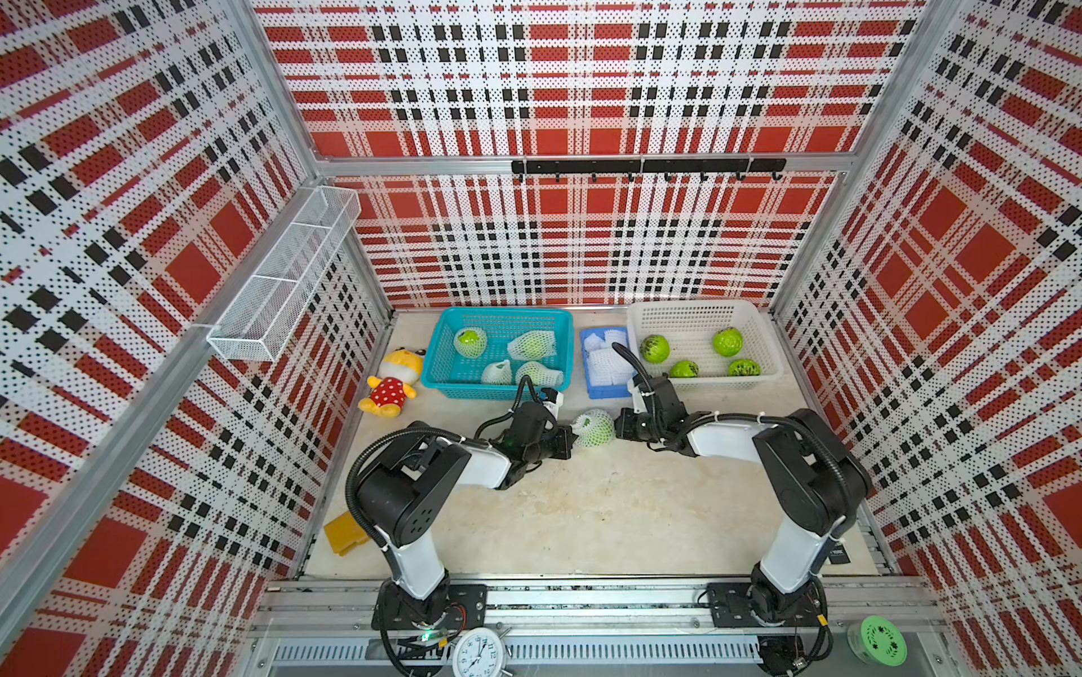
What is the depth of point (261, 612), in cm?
75.8
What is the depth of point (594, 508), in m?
0.864
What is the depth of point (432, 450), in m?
0.549
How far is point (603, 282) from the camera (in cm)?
123.5
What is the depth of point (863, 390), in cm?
92.9
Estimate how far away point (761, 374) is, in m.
1.011
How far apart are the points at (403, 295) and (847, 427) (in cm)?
123.5
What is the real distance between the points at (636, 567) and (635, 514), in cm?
10.0
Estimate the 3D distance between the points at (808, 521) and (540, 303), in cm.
94.6
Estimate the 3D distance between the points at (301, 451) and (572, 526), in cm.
60.1
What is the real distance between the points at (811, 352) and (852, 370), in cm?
16.4
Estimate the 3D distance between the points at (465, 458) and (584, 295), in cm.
83.3
